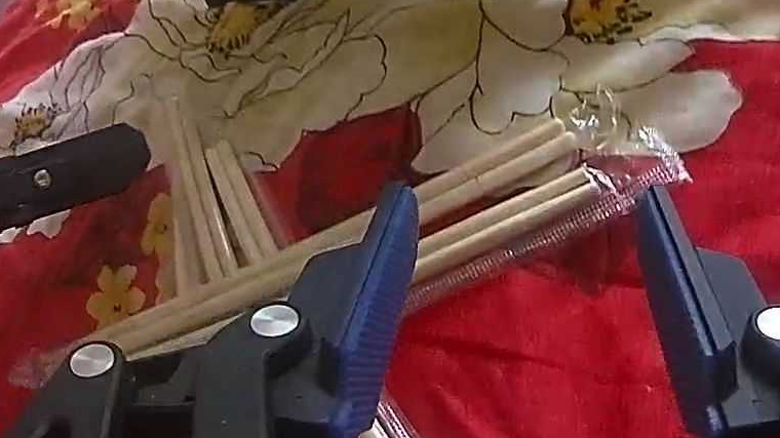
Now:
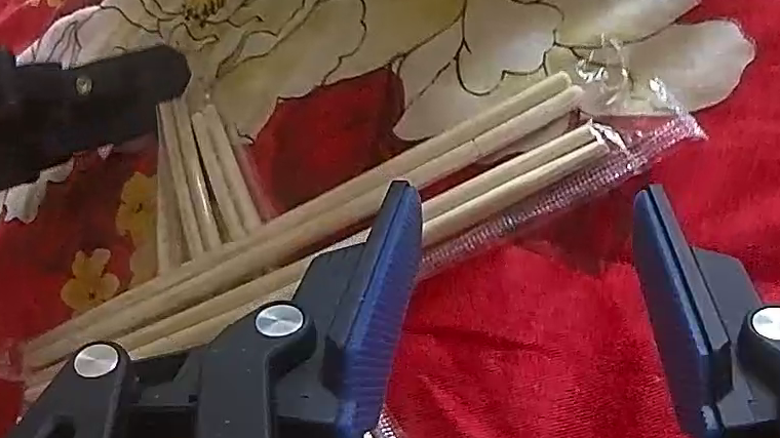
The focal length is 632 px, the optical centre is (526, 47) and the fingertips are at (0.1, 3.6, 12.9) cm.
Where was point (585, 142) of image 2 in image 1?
[580, 183]
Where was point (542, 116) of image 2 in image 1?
[543, 156]
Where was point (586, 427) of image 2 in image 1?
[584, 431]
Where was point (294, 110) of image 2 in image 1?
[317, 142]
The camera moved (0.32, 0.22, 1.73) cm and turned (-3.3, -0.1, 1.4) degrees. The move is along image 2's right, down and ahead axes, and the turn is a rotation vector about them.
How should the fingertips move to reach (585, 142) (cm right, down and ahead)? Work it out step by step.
In image 1: (580, 183)
Lens distortion: small
With the camera's turn undone = (580, 183) rotated by (3.3, 0.1, -1.4) degrees = (583, 144)
Shift in x = 583 - 585 = -2 px, too small to triangulate
Depth ~ 15.4 cm
Right of the camera = (x - centre x) * depth / focal length = (585 - 526) * 15.4 / 632 = 1.4 cm
Down from the camera = (y - centre y) * depth / focal length = (142 - 47) * 15.4 / 632 = 2.3 cm
Offset = (right, down, depth) - fingertips = (1.4, 2.3, 15.4) - (0.1, 3.6, 12.9) = (1.3, -1.3, 2.5) cm
Would the fingertips close on that exact spot? no
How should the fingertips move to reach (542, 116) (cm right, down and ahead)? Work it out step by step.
In image 1: (543, 156)
Lens distortion: small
With the camera's turn undone = (543, 156) rotated by (3.3, 0.1, -1.4) degrees = (546, 118)
Shift in x = 546 - 542 = 4 px, too small to triangulate
Depth ~ 16.3 cm
Right of the camera = (x - centre x) * depth / focal length = (542 - 526) * 16.3 / 632 = 0.4 cm
Down from the camera = (y - centre y) * depth / focal length = (116 - 47) * 16.3 / 632 = 1.8 cm
Offset = (right, down, depth) - fingertips = (0.4, 1.8, 16.3) - (0.1, 3.6, 12.9) = (0.3, -1.8, 3.4) cm
Would the fingertips close on that exact spot? no
